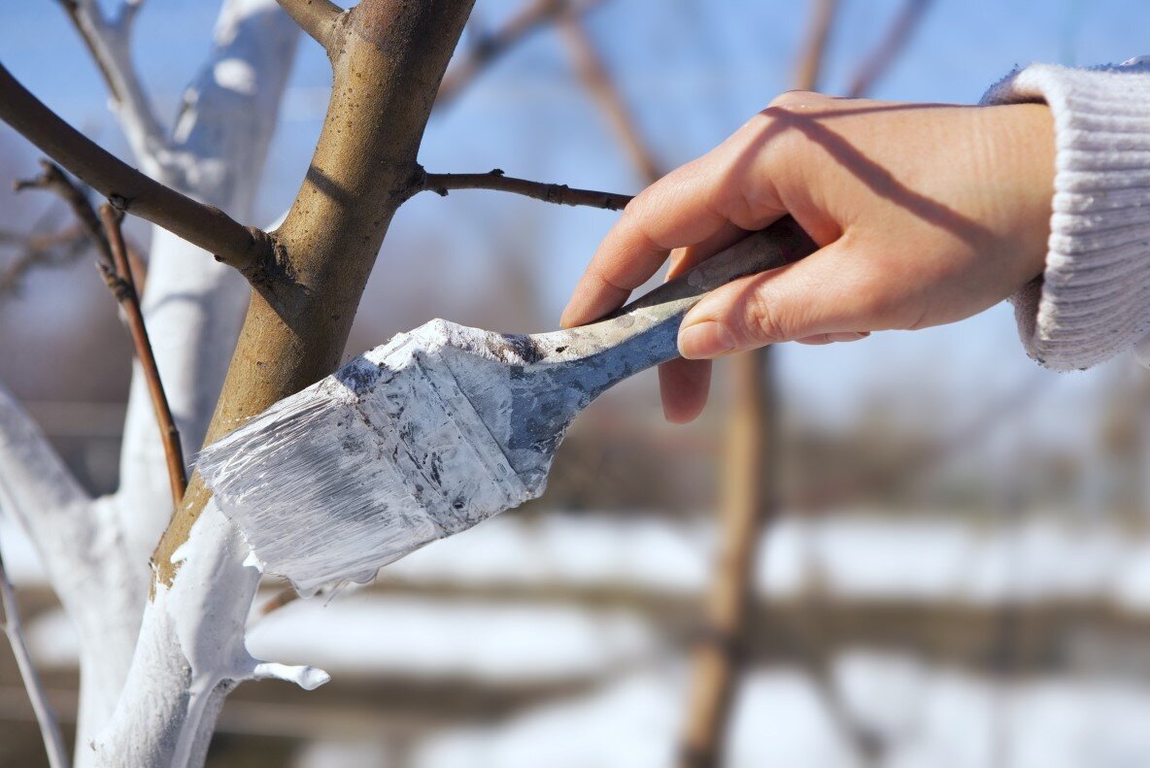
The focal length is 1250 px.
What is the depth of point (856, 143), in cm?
36.9
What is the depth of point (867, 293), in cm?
37.3
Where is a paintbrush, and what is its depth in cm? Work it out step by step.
Location: (441, 429)
Edges: (238, 525), (813, 245)
Size in the image = √((813 - 238)² + (525 - 245)²) = 640 px
Real size ≈ 19.1 cm
Distance = focal length × real size / size in the image = 1250 × 19.1 / 640 = 37.3 cm
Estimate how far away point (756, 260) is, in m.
0.399
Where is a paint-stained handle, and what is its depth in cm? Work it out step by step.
Location: (670, 304)
Edges: (551, 361), (804, 232)
Size in the image = √((804 - 551)² + (361 - 232)²) = 284 px
Real size ≈ 8.9 cm
Distance = focal length × real size / size in the image = 1250 × 8.9 / 284 = 39.2 cm
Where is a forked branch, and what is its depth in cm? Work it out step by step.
Location: (125, 295)
Edges: (46, 161), (181, 499)
Size in the image = √((181 - 46)² + (499 - 161)²) = 364 px
Real size ≈ 14.2 cm
Distance = focal length × real size / size in the image = 1250 × 14.2 / 364 = 48.8 cm
